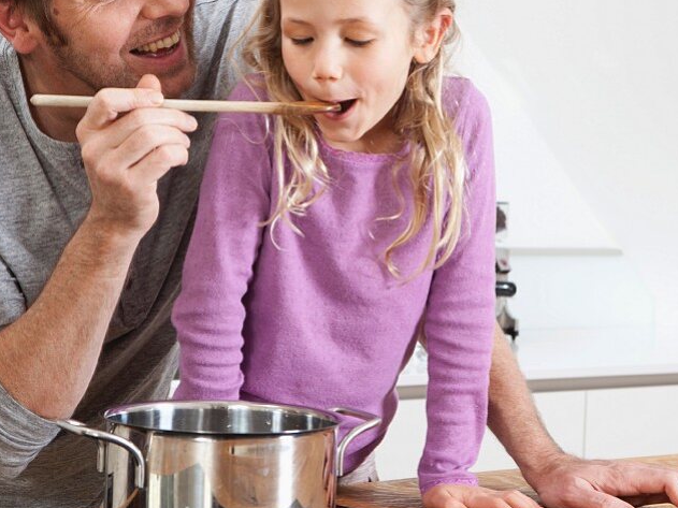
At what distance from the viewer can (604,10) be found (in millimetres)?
2901

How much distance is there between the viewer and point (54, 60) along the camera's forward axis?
142cm

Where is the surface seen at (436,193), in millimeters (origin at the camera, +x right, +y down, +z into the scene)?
(91, -56, 1280)

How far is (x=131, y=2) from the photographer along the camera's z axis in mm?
1335

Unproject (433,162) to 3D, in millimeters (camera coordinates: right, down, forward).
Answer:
(88, -85, 1284)

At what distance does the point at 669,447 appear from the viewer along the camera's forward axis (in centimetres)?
283

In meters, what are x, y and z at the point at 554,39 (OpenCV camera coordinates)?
(0.49, -0.48, 3.08)

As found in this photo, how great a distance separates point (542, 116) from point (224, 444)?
2.56 m

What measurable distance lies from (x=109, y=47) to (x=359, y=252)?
324 mm

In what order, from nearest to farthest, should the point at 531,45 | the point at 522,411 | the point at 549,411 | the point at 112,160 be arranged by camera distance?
1. the point at 112,160
2. the point at 522,411
3. the point at 549,411
4. the point at 531,45

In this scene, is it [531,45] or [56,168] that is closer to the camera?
[56,168]

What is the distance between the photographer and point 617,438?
9.03ft

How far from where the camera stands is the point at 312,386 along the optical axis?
129cm

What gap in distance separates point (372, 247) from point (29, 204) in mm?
373

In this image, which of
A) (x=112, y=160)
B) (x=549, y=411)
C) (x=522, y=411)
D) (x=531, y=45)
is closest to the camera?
(x=112, y=160)

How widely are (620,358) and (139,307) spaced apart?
5.20 feet

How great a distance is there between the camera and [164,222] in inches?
57.0

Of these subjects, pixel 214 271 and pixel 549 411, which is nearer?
pixel 214 271

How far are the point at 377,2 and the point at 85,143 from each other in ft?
1.00

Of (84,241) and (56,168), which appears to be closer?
(84,241)

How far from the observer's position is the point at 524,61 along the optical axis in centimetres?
321

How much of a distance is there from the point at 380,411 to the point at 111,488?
0.47 metres

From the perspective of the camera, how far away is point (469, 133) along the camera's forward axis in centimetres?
136
